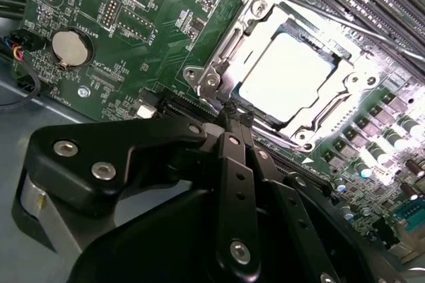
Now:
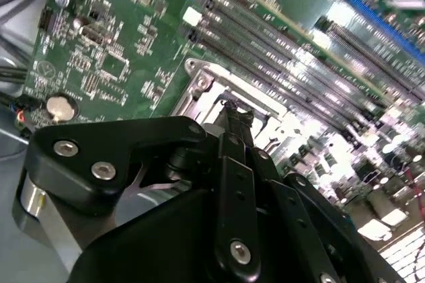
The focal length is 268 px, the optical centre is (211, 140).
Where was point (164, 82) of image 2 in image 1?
[206, 11]
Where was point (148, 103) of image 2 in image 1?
[184, 43]
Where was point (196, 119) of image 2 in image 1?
[245, 61]
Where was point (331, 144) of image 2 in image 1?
[411, 100]
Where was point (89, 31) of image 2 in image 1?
out of view
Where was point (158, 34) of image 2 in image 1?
out of view
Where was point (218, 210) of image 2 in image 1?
on the gripper
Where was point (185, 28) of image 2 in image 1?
out of view
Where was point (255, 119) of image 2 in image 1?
[323, 61]
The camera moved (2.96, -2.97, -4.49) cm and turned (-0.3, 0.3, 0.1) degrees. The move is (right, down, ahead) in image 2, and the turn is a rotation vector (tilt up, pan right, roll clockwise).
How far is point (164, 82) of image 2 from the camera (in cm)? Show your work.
In image 1: (206, 11)
Lens distortion: small
Corrected for the turn = (206, 11) rotated by (0.3, -0.3, -0.1) degrees = (204, 9)
Disparity in y = 9 - 82 = -73 px
Pixels from centre = 9 - 140 = -131 px
Depth = (focal length * move down - pixels from centre * move ahead) / disparity = (268 * (-2.97) - (-131) * (-4.49)) / (-73) = (-795.96 - 588.19) / (-73) = -1384.15 / (-73) = 19.0 cm
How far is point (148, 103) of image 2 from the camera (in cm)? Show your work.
In image 1: (184, 43)
Lens distortion: small
Corrected for the turn = (184, 43) rotated by (0.3, -0.3, -0.1) degrees = (182, 41)
Disparity in y = 41 - 103 = -62 px
Pixels from centre = 41 - 140 = -99 px
Depth = (focal length * move down - pixels from centre * move ahead) / disparity = (268 * (-2.97) - (-99) * (-4.49)) / (-62) = (-795.96 - 444.51) / (-62) = -1240.47 / (-62) = 20.0 cm
